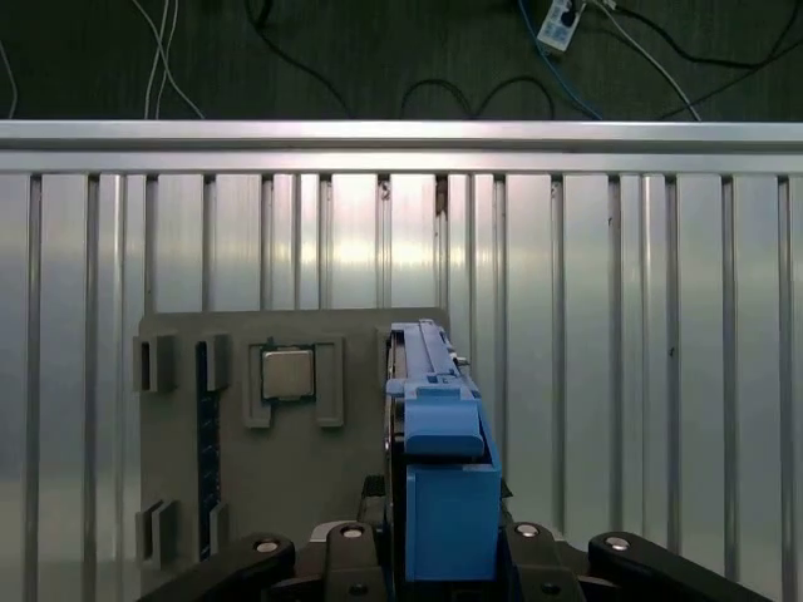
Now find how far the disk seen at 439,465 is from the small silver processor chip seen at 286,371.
222 millimeters
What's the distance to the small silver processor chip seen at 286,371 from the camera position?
321 millimeters
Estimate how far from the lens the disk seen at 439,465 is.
114 millimeters
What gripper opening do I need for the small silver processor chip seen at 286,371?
32 millimeters
